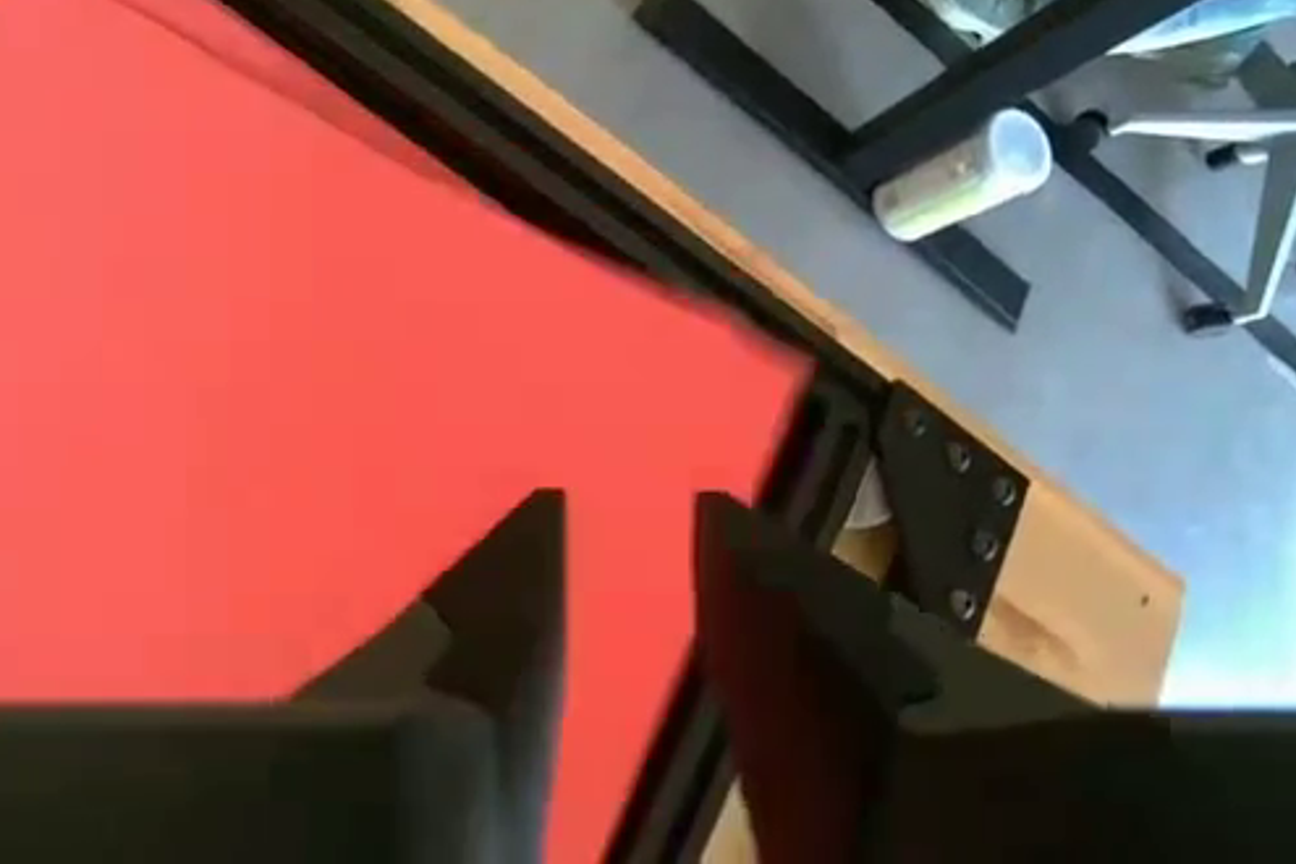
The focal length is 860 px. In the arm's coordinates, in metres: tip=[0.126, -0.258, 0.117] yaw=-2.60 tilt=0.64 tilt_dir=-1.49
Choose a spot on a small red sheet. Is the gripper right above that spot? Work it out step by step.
Small red sheet: pixel (163, 367)
Going straight down, the gripper lands at: (445, 558)
Offset right in the image ≈ -0.075 m
Offset up in the image ≈ 0.048 m
Image right, in the arm's axes = (cos(yaw), sin(yaw)) = (cos(-2.60), sin(-2.60)) = (-0.857, -0.516)
Image up, in the arm's axes = (-sin(yaw), cos(yaw)) = (0.516, -0.857)
Move = offset right * image right + offset up * image up = -0.075 * (-0.857, -0.516) + 0.048 * (0.516, -0.857) = (0.089, -0.002) m
Goal = tip + move = (0.126, -0.258) + (0.089, -0.002) = (0.215, -0.260) m
Length of the move = sqrt(0.089^2 + (-0.002)^2) = 0.089 m
Lined up (within 0.02 m)? 0.089 >= 0.02, so no
